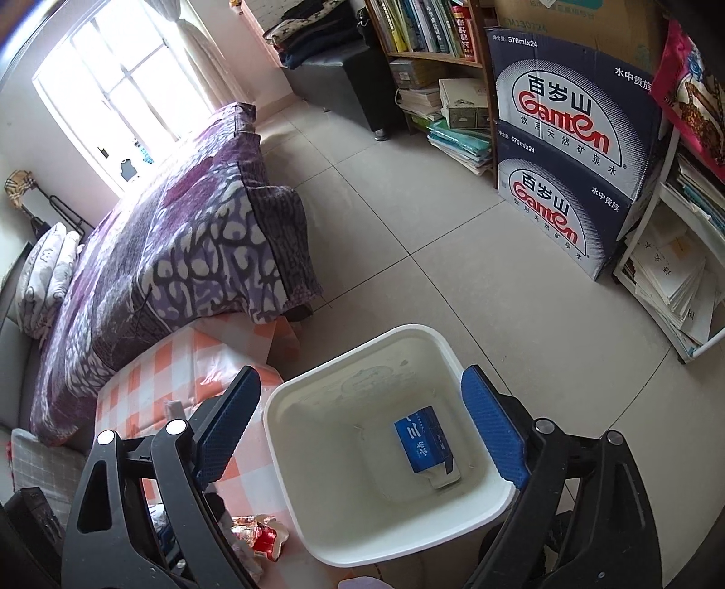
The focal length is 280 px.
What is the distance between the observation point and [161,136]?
1.593m

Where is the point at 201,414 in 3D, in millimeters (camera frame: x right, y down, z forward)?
(-53, 39, 75)

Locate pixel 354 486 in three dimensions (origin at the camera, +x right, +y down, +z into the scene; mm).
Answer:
(-13, 301, 366)

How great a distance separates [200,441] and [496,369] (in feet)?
1.685

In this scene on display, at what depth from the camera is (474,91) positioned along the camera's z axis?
54.9 cm

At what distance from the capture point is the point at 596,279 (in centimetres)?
46.5

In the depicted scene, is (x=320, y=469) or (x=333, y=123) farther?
(x=333, y=123)

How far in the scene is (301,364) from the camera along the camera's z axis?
1.988 feet

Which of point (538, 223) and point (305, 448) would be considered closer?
point (305, 448)

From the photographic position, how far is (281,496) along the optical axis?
0.767 feet

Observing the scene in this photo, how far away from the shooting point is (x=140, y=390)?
14.93 inches

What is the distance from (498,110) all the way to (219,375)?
2.445ft

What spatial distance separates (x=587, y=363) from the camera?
0.403 meters

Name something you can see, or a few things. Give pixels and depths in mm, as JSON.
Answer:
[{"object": "purple-covered bed", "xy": [181, 253], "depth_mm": 408}, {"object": "blue carton", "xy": [421, 439], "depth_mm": 416}, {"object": "bin", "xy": [290, 421], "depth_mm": 313}, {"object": "checked cloth", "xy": [150, 376], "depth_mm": 390}]

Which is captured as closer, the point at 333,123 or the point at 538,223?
the point at 538,223

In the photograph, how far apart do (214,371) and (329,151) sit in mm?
1044

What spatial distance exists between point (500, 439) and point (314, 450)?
12.82 inches

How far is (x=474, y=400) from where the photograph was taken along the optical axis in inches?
3.76
